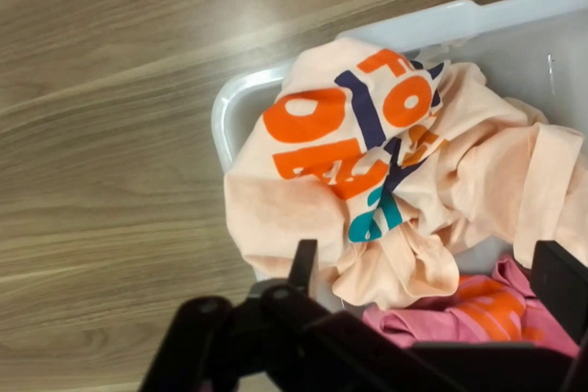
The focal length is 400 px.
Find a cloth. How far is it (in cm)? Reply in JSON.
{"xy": [396, 165], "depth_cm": 27.1}
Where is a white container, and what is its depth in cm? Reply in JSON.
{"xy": [571, 55], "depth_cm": 30.1}
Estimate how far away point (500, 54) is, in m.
0.311
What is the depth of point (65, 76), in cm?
38.4
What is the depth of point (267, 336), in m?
0.113
